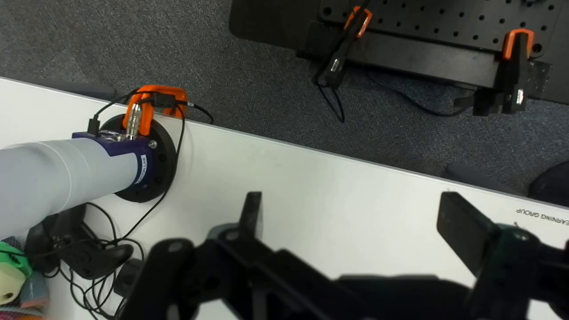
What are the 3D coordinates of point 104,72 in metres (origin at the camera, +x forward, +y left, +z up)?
(1.482, 0.821, 0.401)

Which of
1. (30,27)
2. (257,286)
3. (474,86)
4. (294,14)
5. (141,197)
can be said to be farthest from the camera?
(30,27)

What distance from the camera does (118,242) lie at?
0.622 m

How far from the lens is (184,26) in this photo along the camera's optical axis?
1368 millimetres

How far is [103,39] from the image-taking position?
1454 millimetres

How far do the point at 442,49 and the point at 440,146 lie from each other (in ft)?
2.802

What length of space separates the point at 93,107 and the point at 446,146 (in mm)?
1165

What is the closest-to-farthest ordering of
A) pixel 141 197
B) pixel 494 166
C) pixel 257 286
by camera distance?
pixel 257 286
pixel 141 197
pixel 494 166

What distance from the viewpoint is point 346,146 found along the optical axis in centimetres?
131.6

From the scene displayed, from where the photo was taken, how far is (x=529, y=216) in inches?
18.68

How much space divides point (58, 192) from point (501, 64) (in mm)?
604

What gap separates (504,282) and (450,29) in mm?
479

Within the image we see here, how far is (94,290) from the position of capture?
0.638 m

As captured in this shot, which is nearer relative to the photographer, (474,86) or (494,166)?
(474,86)

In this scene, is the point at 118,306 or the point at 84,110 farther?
the point at 118,306

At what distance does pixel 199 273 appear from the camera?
111 millimetres

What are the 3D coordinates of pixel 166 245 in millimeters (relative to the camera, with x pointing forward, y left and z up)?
(107, 39, -28)

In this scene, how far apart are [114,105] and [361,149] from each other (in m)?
0.945

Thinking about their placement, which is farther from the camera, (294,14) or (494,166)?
(494,166)

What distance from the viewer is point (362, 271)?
53.7 cm

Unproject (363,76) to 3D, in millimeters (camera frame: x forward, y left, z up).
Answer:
(1263, -303, 325)

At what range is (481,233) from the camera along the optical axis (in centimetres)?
12.5

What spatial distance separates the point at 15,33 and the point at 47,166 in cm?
165.8
